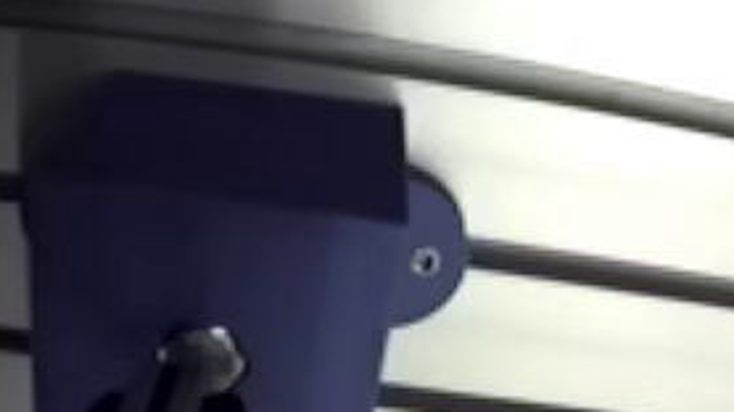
- closer to camera: point (722, 291) or point (608, 19)?
- point (608, 19)
- How far back from the lens is point (241, 104)?
- approx. 241mm
- For this image, is the camera closer to point (307, 149) or not, when compared with point (669, 410)? Write 1 for yes and 0 for no.
- 1
- What's the spatial distance between point (241, 104) and point (608, 19)?
- approx. 93mm
- how about point (426, 170), is it farther than 200mm from the camera
Write 1 for yes and 0 for no.
- 1
